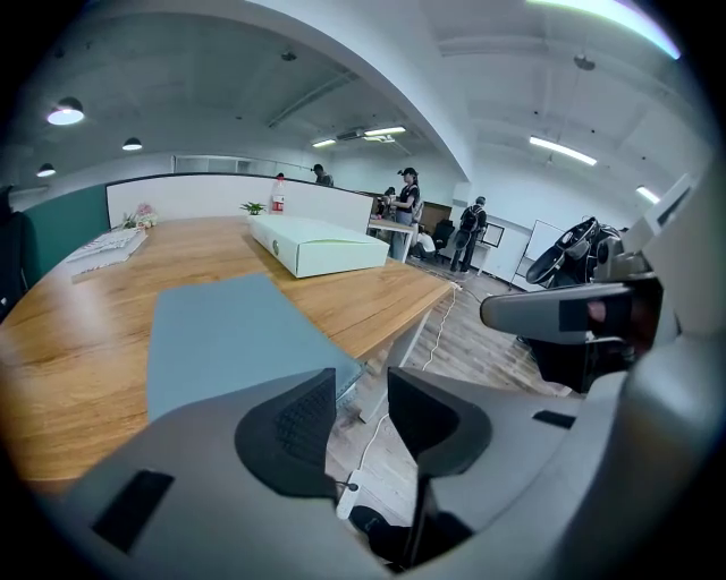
The notebook seen at (217,335) lies at roughly 121 millimeters from the camera.
The depth of the spot at pixel (276,254) is 306 millimeters.
The vector from the spot at pixel (328,221) to the notebook seen at (217,335) has a length of 1191 millimeters.
